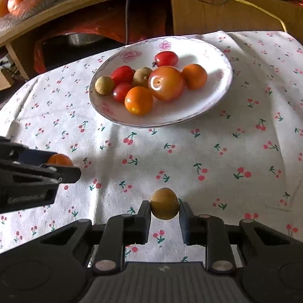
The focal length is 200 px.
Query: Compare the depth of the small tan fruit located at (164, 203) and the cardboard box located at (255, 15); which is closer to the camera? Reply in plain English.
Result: Weighing the small tan fruit located at (164, 203) against the cardboard box located at (255, 15) for camera distance, the nearer is the small tan fruit.
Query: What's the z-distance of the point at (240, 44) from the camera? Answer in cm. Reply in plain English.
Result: The point at (240, 44) lies at roughly 27.9 cm from the camera.
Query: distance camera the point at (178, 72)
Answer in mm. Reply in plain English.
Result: Measured from the camera, the point at (178, 72) is 206 mm away.
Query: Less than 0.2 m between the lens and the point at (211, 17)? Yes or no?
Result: No
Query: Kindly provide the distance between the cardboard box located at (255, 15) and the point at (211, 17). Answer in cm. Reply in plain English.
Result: The vector from the cardboard box located at (255, 15) to the point at (211, 17) has a length of 8.6 cm.
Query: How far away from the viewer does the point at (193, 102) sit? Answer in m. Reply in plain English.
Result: The depth of the point at (193, 102) is 0.222 m.
